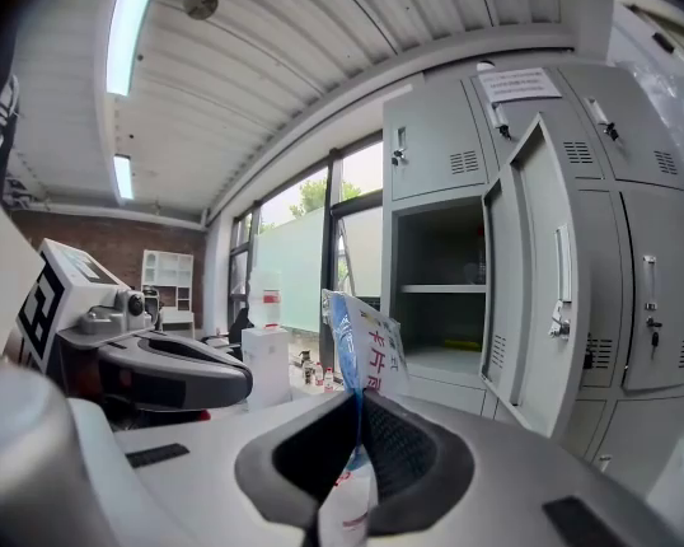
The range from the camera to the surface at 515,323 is 0.22 meters.
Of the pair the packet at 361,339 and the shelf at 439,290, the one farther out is the shelf.
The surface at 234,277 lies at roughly 3.17 meters from the camera.
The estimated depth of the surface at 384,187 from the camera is 0.55 meters.
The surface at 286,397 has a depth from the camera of 1.37 meters.
